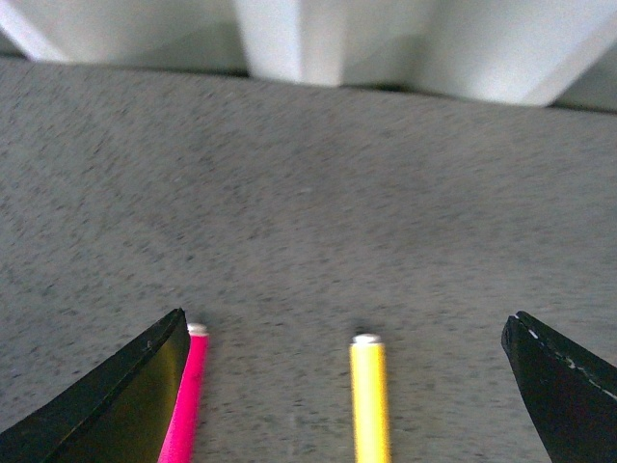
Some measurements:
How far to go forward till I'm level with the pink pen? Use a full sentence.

Only counting the approach direction, the pink pen is forward of the fingertip plane by 0.036 meters.

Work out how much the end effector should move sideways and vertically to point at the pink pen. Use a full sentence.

The end effector points straight at the pink pen after shifting 0.074 meters to the left and 0.114 meters down.

